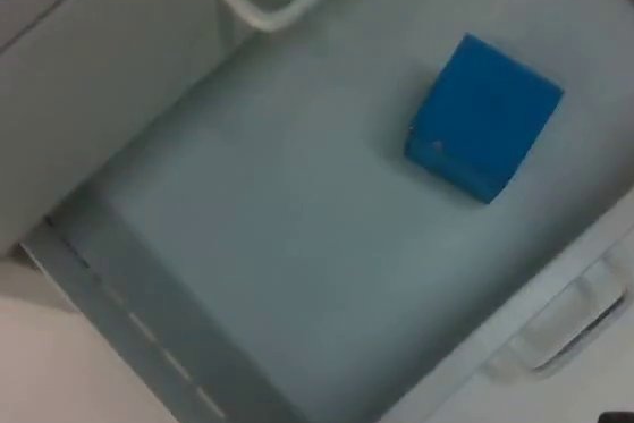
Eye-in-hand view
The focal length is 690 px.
the block est. width (mm)	50
the open drawer camera range (mm)	341
the block at (484, 116) ↔ the handle at (561, 326) distance (mm)	109
distance from camera to the handle (mm)	339
